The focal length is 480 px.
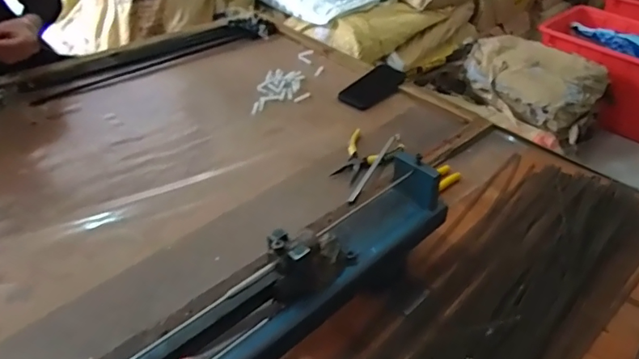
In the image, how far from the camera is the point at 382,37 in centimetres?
186.2

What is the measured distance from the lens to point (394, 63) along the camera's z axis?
1937 mm

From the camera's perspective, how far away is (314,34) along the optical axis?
1881mm

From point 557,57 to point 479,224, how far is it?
1.475 m

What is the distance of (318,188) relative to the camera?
818 millimetres

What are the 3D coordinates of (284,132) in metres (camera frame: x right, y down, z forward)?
(-0.064, -0.093, 0.943)

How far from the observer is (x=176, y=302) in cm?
66.2

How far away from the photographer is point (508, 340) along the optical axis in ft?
1.820

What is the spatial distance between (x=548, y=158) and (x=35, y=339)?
80.0 cm

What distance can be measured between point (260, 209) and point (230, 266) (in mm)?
117

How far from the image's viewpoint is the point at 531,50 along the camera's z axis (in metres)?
1.887

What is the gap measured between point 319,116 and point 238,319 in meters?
0.565

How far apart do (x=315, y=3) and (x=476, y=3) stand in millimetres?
866

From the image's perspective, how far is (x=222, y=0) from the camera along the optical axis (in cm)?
200.1

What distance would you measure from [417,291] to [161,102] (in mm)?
879

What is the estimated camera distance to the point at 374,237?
60.6cm

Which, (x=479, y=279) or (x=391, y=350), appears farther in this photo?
(x=479, y=279)

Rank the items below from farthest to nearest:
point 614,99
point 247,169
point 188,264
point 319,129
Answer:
point 614,99, point 319,129, point 247,169, point 188,264

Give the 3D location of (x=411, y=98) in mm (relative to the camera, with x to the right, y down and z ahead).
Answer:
(203, -179, 1028)

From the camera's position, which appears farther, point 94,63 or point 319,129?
point 94,63

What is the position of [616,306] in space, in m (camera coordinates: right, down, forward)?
(0.399, 0.172, 0.602)

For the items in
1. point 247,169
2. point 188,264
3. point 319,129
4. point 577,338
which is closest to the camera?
point 577,338

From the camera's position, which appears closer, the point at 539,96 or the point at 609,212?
the point at 609,212
